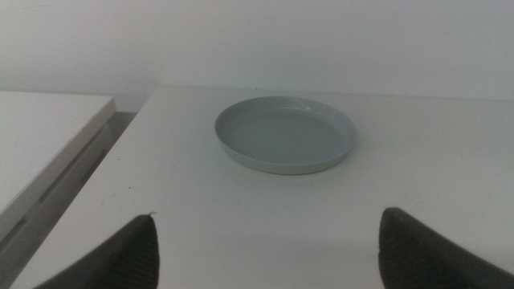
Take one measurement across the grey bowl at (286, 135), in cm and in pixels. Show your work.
True size ≈ 17.6 cm
Opposite edges: (218, 135), (356, 135)
Size in the image = 356 - 218 = 138 px
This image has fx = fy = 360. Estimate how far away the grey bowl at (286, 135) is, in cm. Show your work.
Distance from the camera = focal length · true size / size in the image = 360 · 17.6 / 138 = 45.9 cm
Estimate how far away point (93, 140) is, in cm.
51.6
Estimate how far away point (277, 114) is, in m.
0.534
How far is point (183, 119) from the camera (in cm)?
52.0
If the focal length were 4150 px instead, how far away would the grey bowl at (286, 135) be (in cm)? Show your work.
Distance from the camera = focal length · true size / size in the image = 4150 · 17.6 / 138 = 529.3 cm
